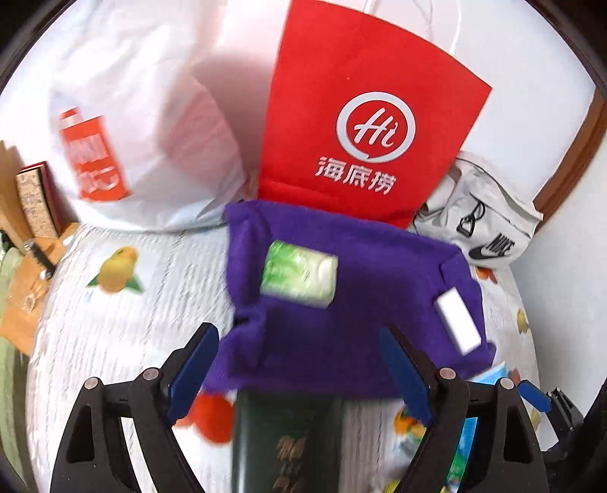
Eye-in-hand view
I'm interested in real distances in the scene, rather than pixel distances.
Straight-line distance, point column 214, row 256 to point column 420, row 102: 28.3 cm.
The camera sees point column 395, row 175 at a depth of 24.9 cm.
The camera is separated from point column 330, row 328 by 23.8 cm.
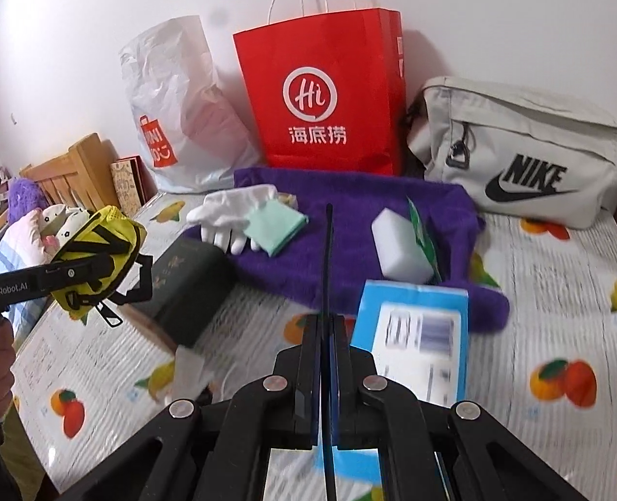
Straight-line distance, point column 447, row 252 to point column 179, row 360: 30.0 cm.
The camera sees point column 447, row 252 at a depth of 30.5 cm.
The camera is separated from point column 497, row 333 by 24.1 cm.
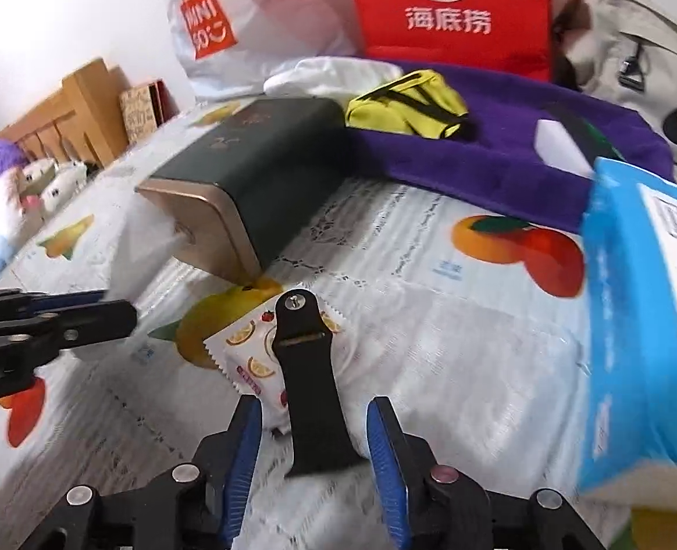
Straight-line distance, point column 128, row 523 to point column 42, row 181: 134.5 cm.
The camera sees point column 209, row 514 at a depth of 5.6 cm.
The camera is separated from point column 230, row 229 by 16.6 cm.
